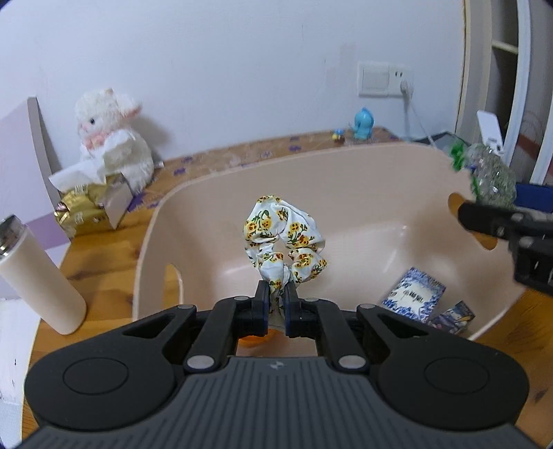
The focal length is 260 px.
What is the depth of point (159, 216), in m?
0.19
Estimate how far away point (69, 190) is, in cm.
35.5
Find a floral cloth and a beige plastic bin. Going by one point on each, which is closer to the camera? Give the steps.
Floral cloth: pixel (273, 219), depth ≈ 15.7 cm
Beige plastic bin: pixel (377, 201), depth ≈ 28.8 cm
Comparison: 15.7 < 28.8
Closer to the camera: floral cloth
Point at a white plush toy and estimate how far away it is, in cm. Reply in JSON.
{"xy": [108, 137], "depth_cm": 38.2}
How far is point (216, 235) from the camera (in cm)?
26.0
